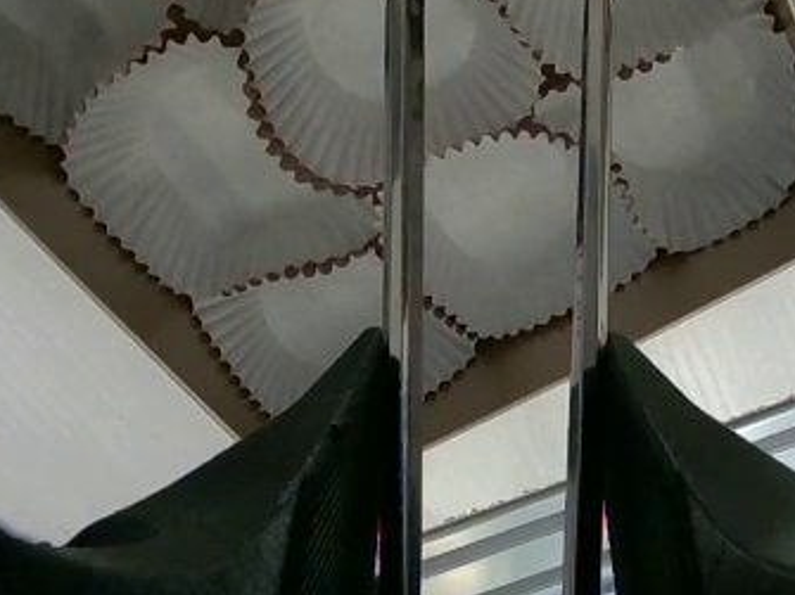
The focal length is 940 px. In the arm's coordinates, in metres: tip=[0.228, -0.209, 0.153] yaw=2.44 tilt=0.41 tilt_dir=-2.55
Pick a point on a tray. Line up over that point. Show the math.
Tray: pixel (13, 164)
Where the gripper would land: (443, 100)
Gap right in the image ~ -0.107 m
Gap up in the image ~ -0.004 m
Image right, in the arm's axes = (cos(yaw), sin(yaw)) = (cos(2.44), sin(2.44)) = (-0.764, 0.645)
Image up, in the arm's axes = (-sin(yaw), cos(yaw)) = (-0.645, -0.764)
Move = gap right * image right + gap up * image up = -0.107 * (-0.764, 0.645) + (-0.004) * (-0.645, -0.764) = (0.084, -0.066) m
Target = tip + move = (0.228, -0.209) + (0.084, -0.066) = (0.312, -0.275) m
Length of the move = sqrt(0.084**2 + (-0.066)**2) = 0.107 m
Already lined up (within 0.02 m)? 0.107 >= 0.02, so no
